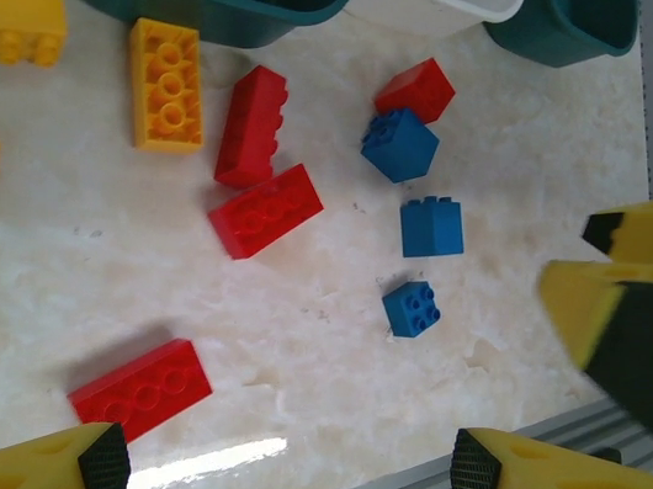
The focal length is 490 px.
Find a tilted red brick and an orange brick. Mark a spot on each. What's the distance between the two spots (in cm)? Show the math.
Tilted red brick: at (248, 123), depth ≈ 26.6 cm
Orange brick: at (168, 84), depth ≈ 25.7 cm
Gap across the image ≈ 4.6 cm
Depth gap = 26.6 − 25.7 = 0.9 cm
Distance = √(gap across the image² + depth gap²) = √(4.6² + 0.9²) = 4.7 cm
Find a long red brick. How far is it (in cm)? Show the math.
Pixel: (141, 388)
Edges: (126, 365), (157, 425)
Apparent size = √((157 − 126)² + (425 − 365)²) = 68 px
Actual size ≈ 3.4 cm
Depth = focal length × actual size / apparent size = 490 × 3.4 / 68 = 24.5 cm
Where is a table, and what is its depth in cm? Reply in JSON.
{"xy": [307, 344], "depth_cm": 31.9}
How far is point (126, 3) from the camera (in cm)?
23.5
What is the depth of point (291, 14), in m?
0.241
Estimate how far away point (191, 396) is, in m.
0.251
